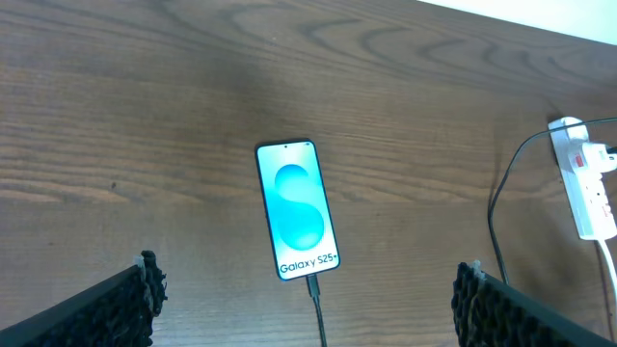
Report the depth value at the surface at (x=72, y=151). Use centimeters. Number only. 32.0
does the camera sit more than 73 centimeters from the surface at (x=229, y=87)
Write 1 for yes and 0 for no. 0
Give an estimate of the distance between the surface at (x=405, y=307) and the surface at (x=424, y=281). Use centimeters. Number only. 4.3
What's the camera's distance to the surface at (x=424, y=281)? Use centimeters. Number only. 40.0
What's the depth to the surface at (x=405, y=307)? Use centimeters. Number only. 38.3
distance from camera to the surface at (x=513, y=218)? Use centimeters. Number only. 47.2
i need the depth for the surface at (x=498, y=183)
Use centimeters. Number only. 48.1
